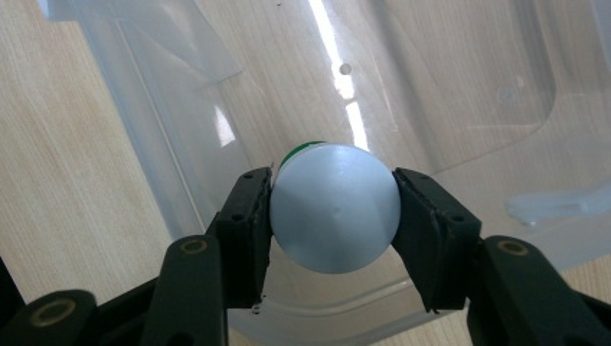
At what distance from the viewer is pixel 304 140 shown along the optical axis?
17.1 cm

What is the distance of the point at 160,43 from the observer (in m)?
0.16

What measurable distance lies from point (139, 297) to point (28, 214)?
0.16 m

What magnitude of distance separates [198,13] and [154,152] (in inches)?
3.01

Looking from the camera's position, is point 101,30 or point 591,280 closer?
point 101,30

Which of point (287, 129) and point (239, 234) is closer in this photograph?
point (239, 234)

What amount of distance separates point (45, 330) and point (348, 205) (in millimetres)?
68

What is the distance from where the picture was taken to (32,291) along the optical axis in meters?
0.18

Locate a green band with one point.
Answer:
(299,149)

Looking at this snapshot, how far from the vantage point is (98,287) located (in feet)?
0.58

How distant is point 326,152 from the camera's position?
90mm

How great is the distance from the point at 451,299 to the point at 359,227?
2.9 cm

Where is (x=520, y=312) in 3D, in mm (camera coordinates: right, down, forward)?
(35, 22, 50)

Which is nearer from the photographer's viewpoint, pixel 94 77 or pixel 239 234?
pixel 239 234

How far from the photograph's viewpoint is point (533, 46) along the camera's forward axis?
0.554 ft

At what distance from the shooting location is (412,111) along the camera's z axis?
171mm

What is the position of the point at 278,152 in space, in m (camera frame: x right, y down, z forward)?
(-0.014, -0.012, 0.171)

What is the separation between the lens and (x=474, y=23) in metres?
0.17
